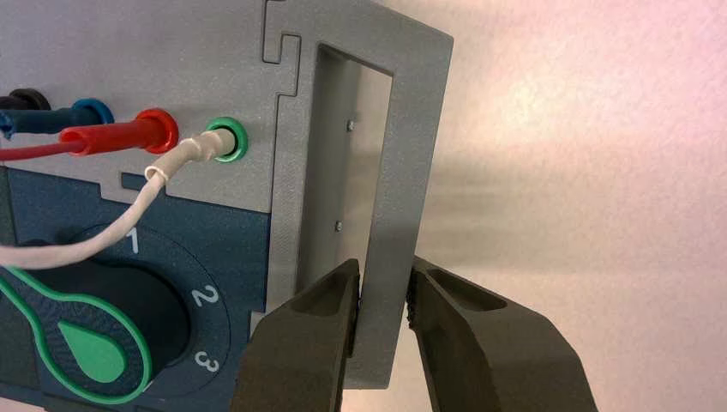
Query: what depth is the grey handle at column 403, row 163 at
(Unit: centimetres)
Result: 11.3 cm
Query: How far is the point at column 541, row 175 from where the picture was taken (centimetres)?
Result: 18.6 cm
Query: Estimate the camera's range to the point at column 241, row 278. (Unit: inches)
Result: 5.5 in
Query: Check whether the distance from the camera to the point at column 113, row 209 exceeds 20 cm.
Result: no
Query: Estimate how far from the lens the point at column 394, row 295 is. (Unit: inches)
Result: 4.8 in
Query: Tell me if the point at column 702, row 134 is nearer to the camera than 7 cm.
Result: no
